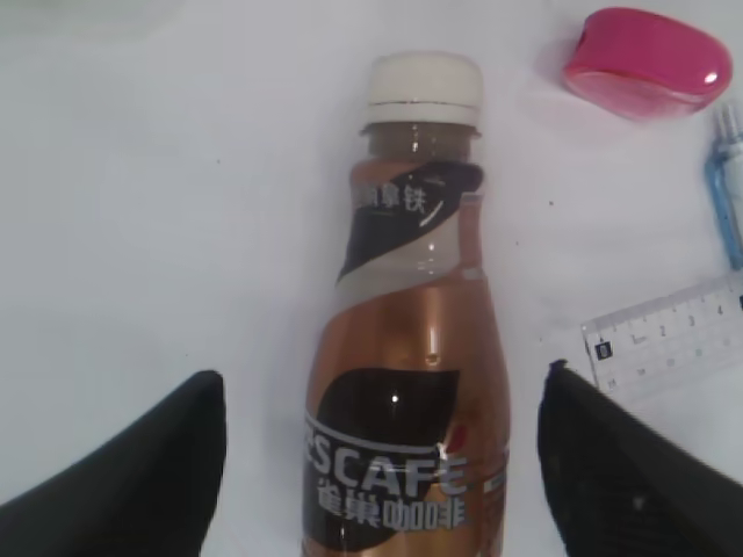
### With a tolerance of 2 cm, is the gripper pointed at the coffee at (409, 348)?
Yes.

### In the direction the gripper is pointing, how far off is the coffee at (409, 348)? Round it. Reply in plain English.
The coffee at (409, 348): 2 cm.

